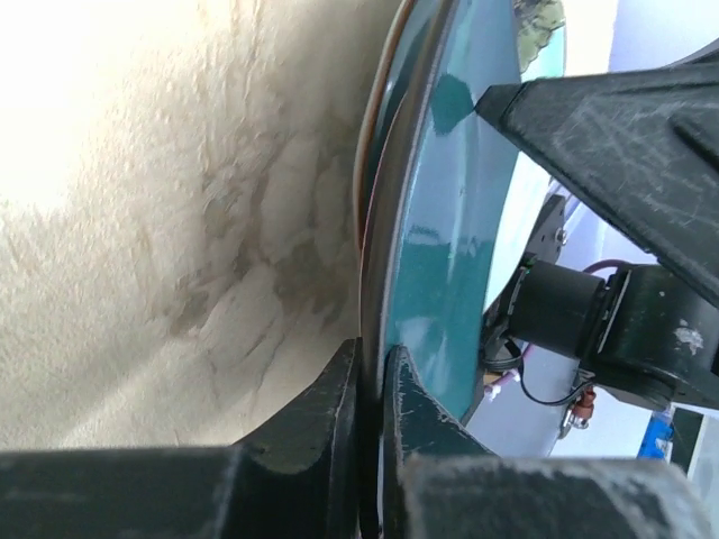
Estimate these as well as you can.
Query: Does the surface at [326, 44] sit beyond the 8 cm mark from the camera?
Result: yep
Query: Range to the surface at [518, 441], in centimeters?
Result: 54.2 cm
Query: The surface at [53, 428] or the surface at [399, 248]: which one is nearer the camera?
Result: the surface at [399, 248]
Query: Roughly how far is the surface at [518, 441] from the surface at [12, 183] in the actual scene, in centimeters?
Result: 54.9 cm
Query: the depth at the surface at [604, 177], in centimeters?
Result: 10.6 cm
